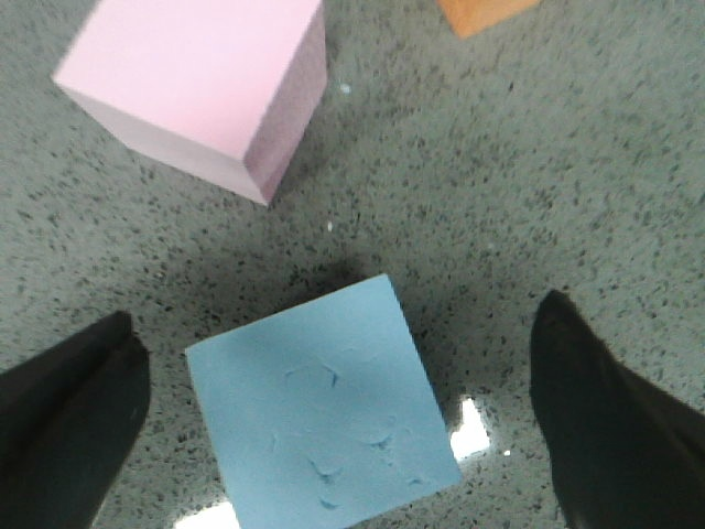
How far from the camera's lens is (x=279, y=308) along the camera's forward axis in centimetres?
21.0

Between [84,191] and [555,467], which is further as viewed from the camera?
[84,191]

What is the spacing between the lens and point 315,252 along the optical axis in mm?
215

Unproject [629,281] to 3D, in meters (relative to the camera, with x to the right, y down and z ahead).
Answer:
(0.110, 0.017, 0.217)

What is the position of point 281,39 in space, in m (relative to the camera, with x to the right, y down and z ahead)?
(-0.022, -0.062, 0.168)

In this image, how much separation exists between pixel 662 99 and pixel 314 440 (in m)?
0.20

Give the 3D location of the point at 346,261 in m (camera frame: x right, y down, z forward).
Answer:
(-0.003, 0.009, 0.215)

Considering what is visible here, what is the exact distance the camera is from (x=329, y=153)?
0.22m

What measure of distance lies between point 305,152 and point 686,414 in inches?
6.93

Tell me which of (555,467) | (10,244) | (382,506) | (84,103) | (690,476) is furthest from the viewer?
(10,244)

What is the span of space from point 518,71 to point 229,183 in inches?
5.19

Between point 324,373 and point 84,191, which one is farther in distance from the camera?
point 84,191

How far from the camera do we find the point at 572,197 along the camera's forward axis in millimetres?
223

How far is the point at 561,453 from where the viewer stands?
90mm

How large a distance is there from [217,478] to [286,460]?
7.0cm

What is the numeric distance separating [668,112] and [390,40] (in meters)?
0.12

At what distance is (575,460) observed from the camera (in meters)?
0.09

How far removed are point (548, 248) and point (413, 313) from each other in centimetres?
6.1

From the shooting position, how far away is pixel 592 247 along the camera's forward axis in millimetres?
219

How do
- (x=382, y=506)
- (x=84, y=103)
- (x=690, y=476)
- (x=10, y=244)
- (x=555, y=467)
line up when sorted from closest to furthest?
1. (x=690, y=476)
2. (x=555, y=467)
3. (x=382, y=506)
4. (x=84, y=103)
5. (x=10, y=244)

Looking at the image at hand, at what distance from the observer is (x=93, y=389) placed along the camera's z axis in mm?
78

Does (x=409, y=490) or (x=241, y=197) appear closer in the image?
(x=409, y=490)

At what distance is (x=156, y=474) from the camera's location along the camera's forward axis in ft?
0.65
